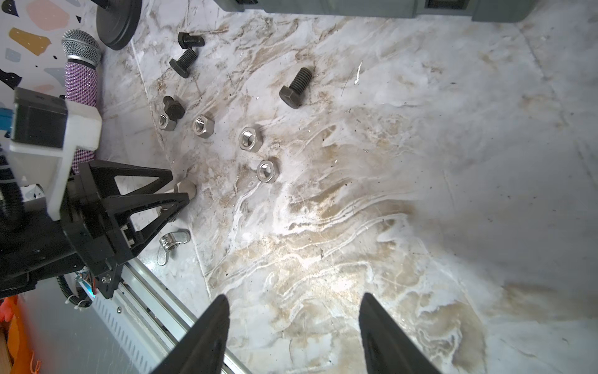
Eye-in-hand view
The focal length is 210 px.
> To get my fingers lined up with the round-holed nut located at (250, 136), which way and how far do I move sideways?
0.053 metres left.
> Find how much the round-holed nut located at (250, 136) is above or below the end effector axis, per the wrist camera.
0.027 metres up.
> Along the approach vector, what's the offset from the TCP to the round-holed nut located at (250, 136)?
0.174 metres.
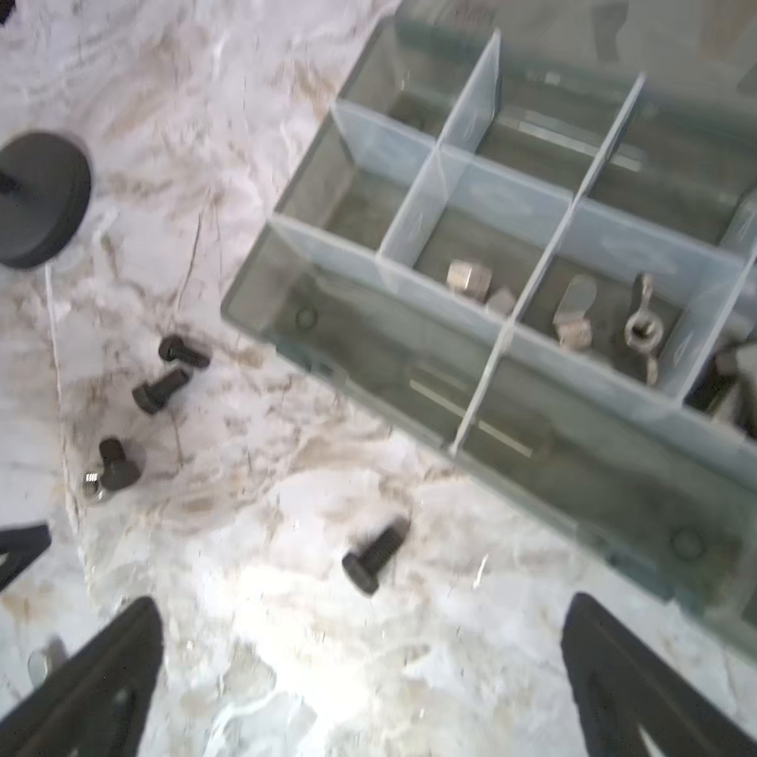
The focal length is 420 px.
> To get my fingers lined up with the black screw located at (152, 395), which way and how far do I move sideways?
0.145 metres left.
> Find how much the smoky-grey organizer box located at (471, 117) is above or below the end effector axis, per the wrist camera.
0.103 metres up.
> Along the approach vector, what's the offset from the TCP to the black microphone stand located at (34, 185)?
0.312 metres.
